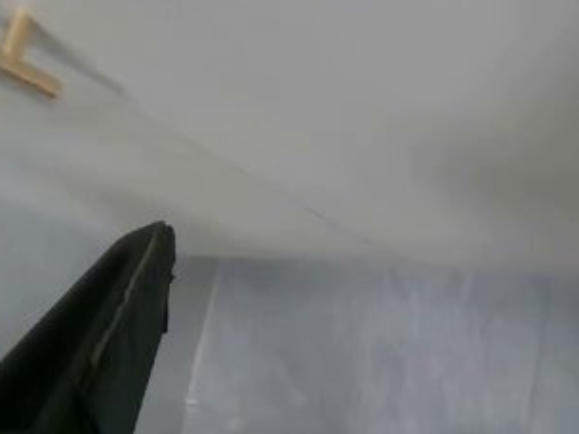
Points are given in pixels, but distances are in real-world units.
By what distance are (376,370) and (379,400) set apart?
0.136 feet

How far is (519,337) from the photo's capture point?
27.96 inches

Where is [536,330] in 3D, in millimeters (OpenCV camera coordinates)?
(293, 134, 699)

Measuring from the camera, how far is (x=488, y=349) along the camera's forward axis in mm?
731

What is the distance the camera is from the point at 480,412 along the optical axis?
711 mm

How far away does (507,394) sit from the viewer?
0.696 metres

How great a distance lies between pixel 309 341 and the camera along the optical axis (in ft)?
3.010

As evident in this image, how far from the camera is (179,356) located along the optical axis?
1.002 metres

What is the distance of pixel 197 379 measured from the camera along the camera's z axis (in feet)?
3.364

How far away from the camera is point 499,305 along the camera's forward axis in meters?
0.740

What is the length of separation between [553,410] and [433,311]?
7.89 inches

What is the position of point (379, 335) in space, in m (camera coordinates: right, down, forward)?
(0.126, 0.164, 0.840)

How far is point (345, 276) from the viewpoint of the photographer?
2.994 ft

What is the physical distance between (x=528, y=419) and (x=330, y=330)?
0.320 m

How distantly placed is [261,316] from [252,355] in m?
0.062

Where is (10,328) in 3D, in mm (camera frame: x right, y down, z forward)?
(-343, 140, 812)

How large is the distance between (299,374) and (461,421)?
270mm

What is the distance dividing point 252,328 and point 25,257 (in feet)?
1.146
